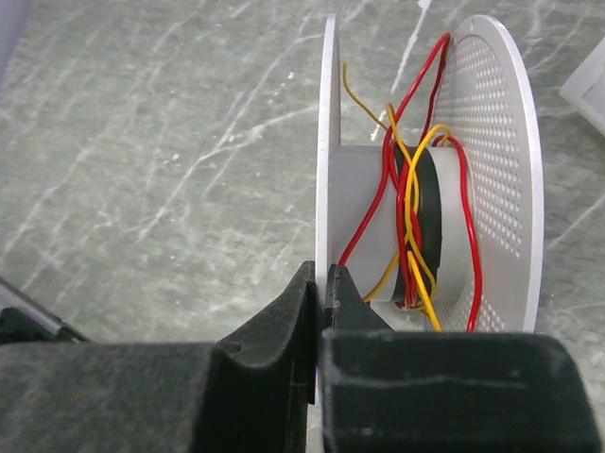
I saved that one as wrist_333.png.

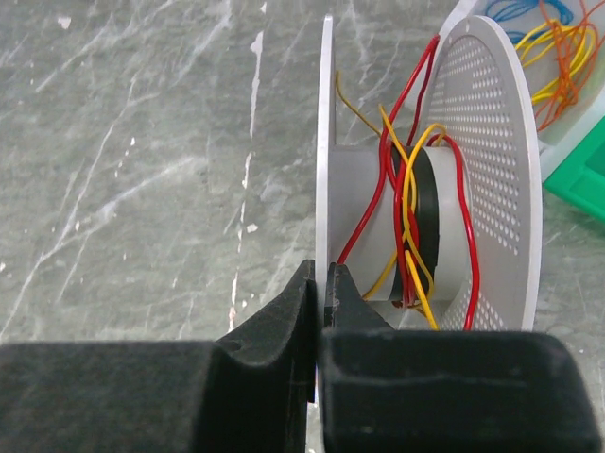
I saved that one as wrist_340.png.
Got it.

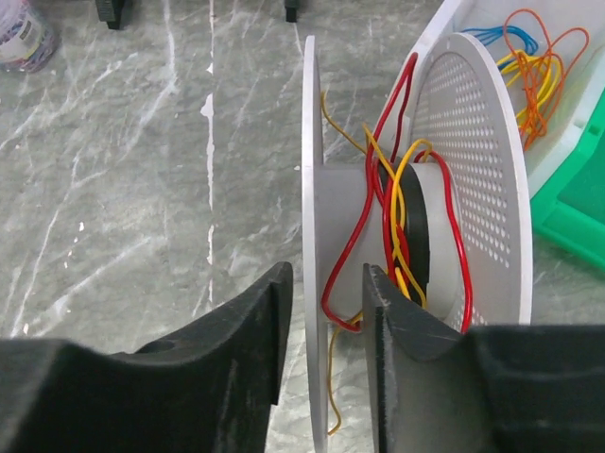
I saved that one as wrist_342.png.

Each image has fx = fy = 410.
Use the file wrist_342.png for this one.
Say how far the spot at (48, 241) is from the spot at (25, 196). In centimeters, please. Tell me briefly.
~4 centimetres
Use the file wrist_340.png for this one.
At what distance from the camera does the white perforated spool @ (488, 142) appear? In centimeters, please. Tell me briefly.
15 centimetres.
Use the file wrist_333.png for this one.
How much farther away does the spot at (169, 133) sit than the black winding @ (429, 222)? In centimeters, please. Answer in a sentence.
My estimate is 27 centimetres.
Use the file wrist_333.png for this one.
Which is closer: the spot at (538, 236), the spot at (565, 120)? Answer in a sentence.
The spot at (538, 236) is the nearer one.
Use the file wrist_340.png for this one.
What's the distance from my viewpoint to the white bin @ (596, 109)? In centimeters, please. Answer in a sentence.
It's 25 centimetres away.
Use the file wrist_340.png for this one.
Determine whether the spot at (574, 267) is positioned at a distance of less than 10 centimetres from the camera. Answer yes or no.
No
